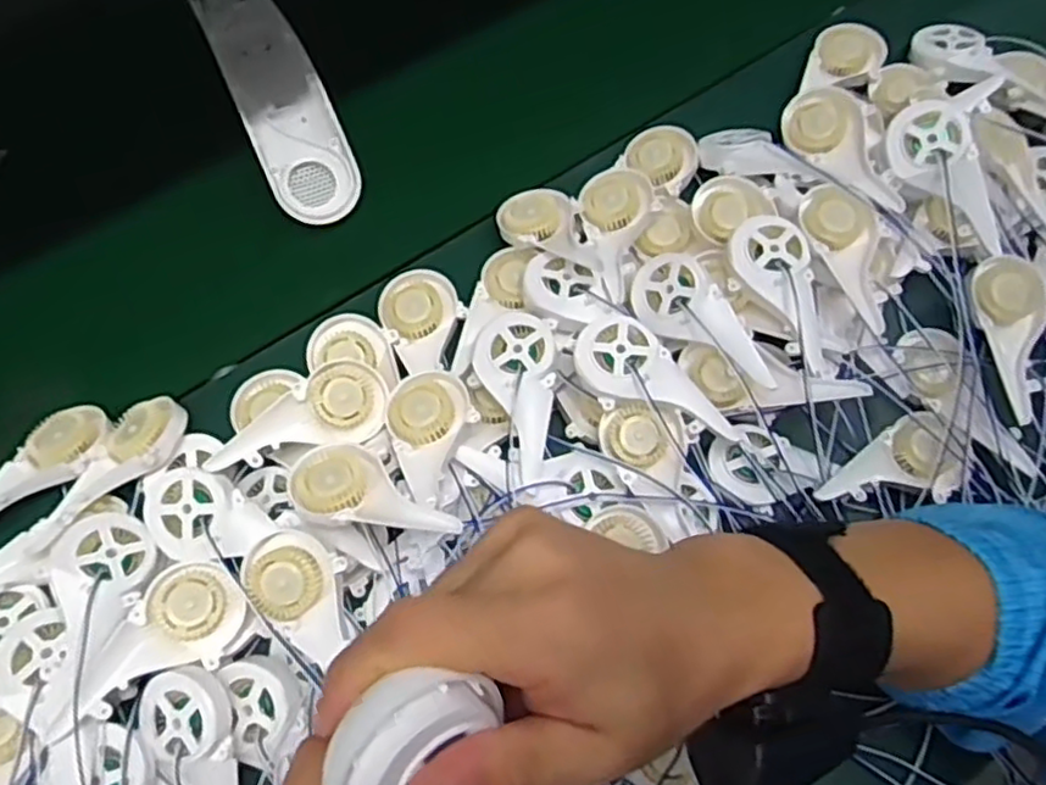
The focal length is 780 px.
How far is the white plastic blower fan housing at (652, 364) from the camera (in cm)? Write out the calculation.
Endpoints: (619, 313), (727, 439)
True size ≈ 8.4 cm
Size in pixels = √((727 - 619)² + (439 - 313)²) = 166 px
Depth = focal length · true size / size in pixels = 780 · 8.4 / 166 = 39.5 cm
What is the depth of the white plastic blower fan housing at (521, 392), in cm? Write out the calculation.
Endpoints: (538, 318), (523, 483)
True size ≈ 8.6 cm
Size in pixels = √((538 - 523)² + (483 - 318)²) = 166 px
Depth = focal length · true size / size in pixels = 780 · 8.6 / 166 = 40.4 cm
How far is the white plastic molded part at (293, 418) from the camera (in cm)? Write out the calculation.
Endpoints: (206, 461), (381, 427)
True size ≈ 9.2 cm
Size in pixels = √((381 - 206)² + (461 - 427)²) = 178 px
Depth = focal length · true size / size in pixels = 780 · 9.2 / 178 = 40.3 cm
